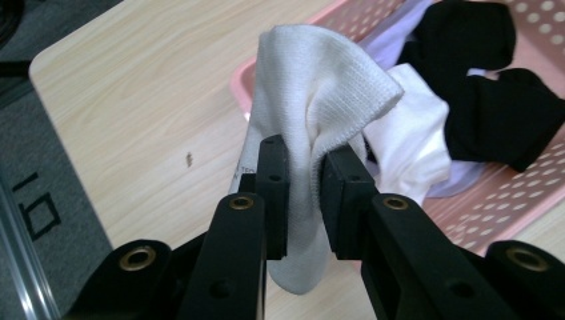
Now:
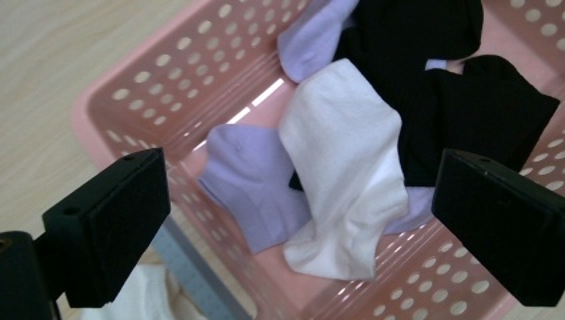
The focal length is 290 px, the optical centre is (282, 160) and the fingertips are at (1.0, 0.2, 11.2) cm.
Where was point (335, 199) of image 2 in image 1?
[397, 158]
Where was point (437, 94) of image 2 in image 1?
[476, 93]
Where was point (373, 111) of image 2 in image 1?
[427, 101]
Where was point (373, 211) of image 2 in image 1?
[423, 172]
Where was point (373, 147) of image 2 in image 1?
[426, 125]
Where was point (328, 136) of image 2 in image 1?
[393, 114]
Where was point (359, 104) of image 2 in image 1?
[416, 95]
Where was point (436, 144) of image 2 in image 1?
[474, 129]
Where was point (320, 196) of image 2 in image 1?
[387, 154]
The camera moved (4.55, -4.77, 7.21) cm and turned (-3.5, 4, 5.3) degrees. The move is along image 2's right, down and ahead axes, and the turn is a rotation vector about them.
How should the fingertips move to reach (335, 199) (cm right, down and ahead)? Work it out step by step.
Match in image 1: (397, 158)
Lens distortion: small
Corrected for the turn = (397, 158) rotated by (3.5, -4, -5.3) degrees = (373, 131)
Parallax in y = 131 - 199 = -68 px
Pixels from centre = 131 - 160 = -29 px
Depth = (focal length * move down - pixels from centre * move ahead) / parallax = (290 * (-4.77) - (-29) * 7.21) / (-68) = (-1383.3 - (-209.09)) / (-68) = -1174.21 / (-68) = 17.3 cm
Right of the camera = (x - centre x) * depth / focal length = (335 - 282) * 17.3 / 290 = 3.2 cm
Down from the camera = (y - centre y) * depth / focal length = (199 - 160) * 17.3 / 290 = 2.3 cm
From the fingertips = (right, down, depth) - fingertips = (3.2, 2.3, 17.3) - (1.0, 0.2, 11.2) = (2.2, 2.1, 6.1) cm
Is that point where the fingertips would close? no
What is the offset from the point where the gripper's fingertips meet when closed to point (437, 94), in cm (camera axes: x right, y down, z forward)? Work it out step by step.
Match in image 1: (476, 93)
Lens distortion: small
Corrected for the turn = (476, 93) rotated by (3.5, -4, -5.3) degrees = (444, 61)
Parallax in y = 61 - 94 = -33 px
Pixels from centre = 61 - 160 = -99 px
Depth = (focal length * move down - pixels from centre * move ahead) / parallax = (290 * (-4.77) - (-99) * 7.21) / (-33) = (-1383.3 - (-713.79)) / (-33) = -669.51 / (-33) = 20.3 cm
Right of the camera = (x - centre x) * depth / focal length = (437 - 282) * 20.3 / 290 = 10.8 cm
Down from the camera = (y - centre y) * depth / focal length = (94 - 160) * 20.3 / 290 = -4.6 cm
From the fingertips = (right, down, depth) - fingertips = (10.8, -4.6, 20.3) - (1.0, 0.2, 11.2) = (9.8, -4.8, 9.1) cm
Is that point where the fingertips would close? no
